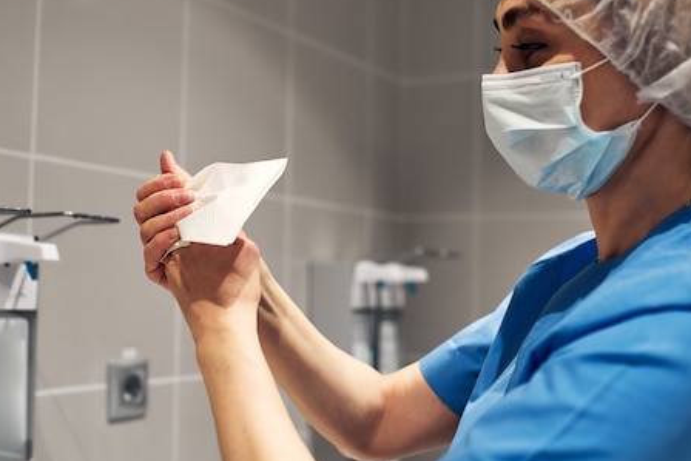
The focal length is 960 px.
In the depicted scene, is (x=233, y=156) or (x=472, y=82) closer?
(x=233, y=156)

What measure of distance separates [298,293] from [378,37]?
0.84m

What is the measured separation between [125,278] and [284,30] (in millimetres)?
792

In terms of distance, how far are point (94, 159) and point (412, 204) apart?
133 centimetres

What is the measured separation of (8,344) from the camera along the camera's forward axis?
137cm

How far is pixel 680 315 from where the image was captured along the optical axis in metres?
0.78

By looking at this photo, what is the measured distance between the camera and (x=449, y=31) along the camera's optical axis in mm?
2780

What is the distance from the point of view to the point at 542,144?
0.97 metres

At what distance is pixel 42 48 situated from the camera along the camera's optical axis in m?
1.55

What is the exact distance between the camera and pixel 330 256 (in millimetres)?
2399

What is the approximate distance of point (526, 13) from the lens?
37.3 inches

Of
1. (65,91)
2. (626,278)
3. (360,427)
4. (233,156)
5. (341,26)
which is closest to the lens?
(626,278)

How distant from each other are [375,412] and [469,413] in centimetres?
21

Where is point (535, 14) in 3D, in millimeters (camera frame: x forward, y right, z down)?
(942, 186, -211)

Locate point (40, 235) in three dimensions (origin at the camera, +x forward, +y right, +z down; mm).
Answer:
(1528, -488, 7)

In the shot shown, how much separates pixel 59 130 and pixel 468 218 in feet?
4.72

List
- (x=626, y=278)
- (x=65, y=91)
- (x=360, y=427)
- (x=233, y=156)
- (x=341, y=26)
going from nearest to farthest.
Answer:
(x=626, y=278) < (x=360, y=427) < (x=65, y=91) < (x=233, y=156) < (x=341, y=26)

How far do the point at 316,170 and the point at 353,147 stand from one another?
0.22 m

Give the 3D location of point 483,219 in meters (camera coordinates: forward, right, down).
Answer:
(2.73, 0.39, -0.03)

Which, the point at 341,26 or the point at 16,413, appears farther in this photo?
the point at 341,26

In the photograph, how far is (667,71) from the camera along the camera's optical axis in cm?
90

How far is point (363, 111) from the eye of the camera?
2.60 metres

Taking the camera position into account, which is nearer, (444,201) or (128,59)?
(128,59)
